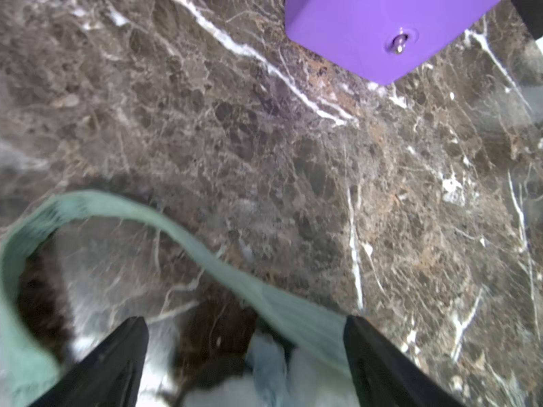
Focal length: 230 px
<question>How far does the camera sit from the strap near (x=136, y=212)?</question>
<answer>0.11 m, roughly.</answer>
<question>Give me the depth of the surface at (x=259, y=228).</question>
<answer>Roughly 0.15 m from the viewpoint.</answer>
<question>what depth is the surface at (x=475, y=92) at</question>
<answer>It's 0.26 m away.</answer>
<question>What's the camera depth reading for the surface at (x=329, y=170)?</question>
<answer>0.17 m from the camera.</answer>
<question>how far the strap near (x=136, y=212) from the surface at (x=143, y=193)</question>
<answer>I'd say 0.01 m.</answer>
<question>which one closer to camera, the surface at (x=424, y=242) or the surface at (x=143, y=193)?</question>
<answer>Going with the surface at (x=143, y=193).</answer>
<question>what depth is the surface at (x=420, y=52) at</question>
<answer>Approximately 0.17 m.</answer>
